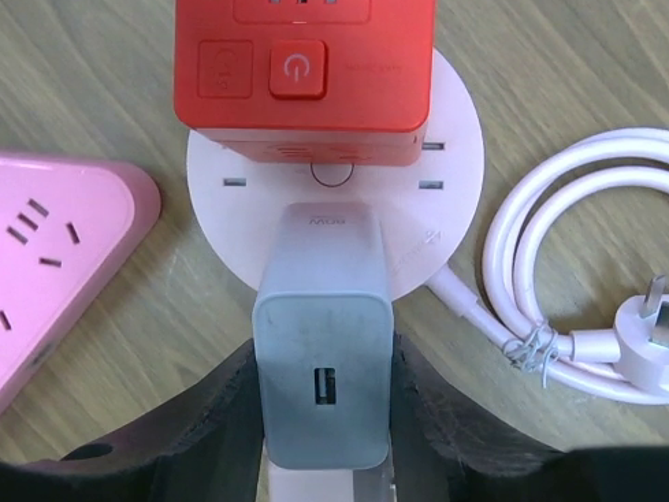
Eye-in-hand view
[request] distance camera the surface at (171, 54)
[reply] Approx. 8.5 inches
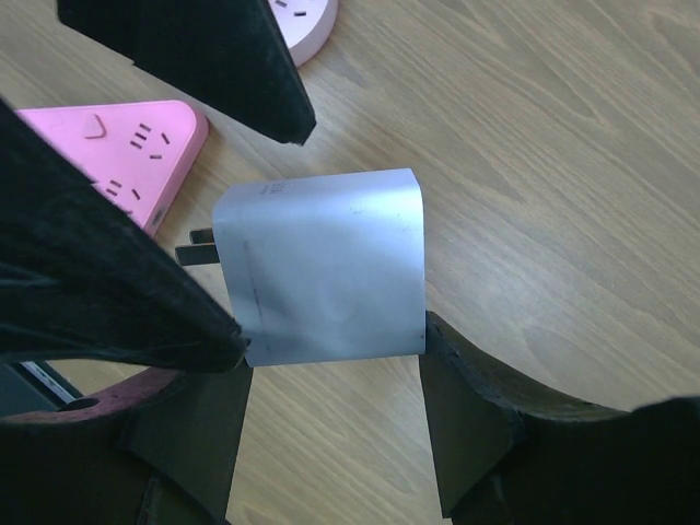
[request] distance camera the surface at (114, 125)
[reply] Approx. 10.9 inches
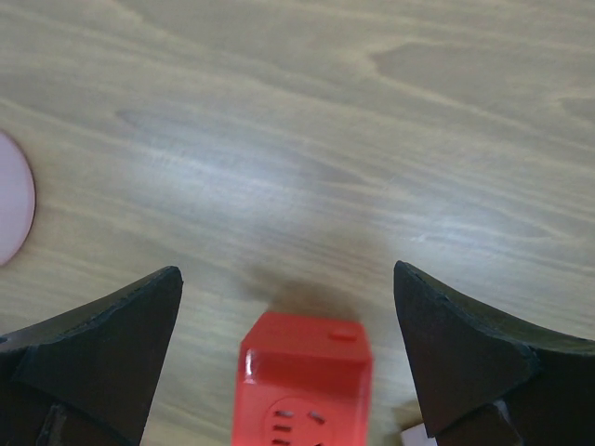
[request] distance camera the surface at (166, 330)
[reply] Approx. 5.3 inches
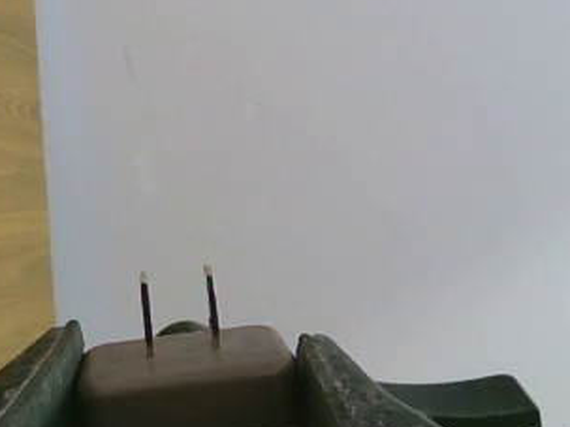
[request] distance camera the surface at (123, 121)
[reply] Approx. 27.9 inches
